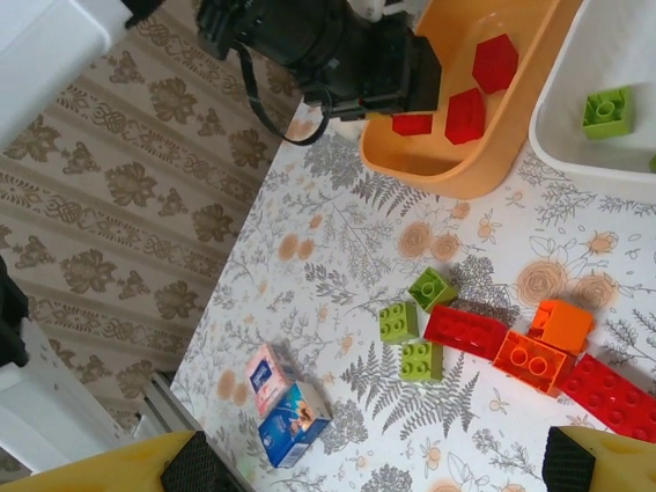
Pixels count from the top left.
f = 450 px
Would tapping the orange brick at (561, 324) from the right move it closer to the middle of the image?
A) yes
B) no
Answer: A) yes
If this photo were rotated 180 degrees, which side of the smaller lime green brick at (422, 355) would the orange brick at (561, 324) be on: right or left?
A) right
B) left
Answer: B) left
